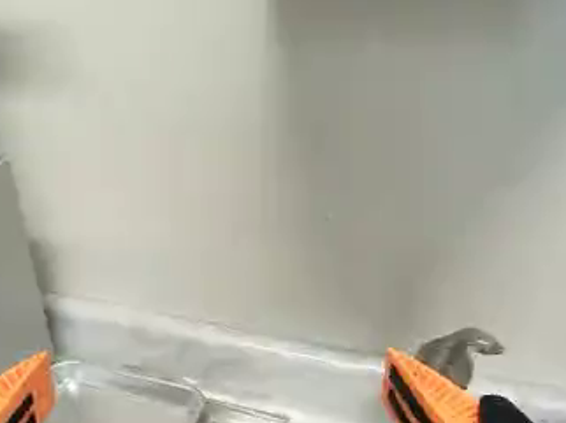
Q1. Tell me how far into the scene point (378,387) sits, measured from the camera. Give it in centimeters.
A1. 49.3 centimeters

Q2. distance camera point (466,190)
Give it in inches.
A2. 17.1 inches

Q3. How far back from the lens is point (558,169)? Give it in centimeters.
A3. 41.6 centimeters

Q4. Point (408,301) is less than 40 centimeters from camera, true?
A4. no

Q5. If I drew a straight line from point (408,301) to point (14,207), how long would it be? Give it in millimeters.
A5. 460 millimeters

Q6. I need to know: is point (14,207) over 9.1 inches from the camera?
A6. yes

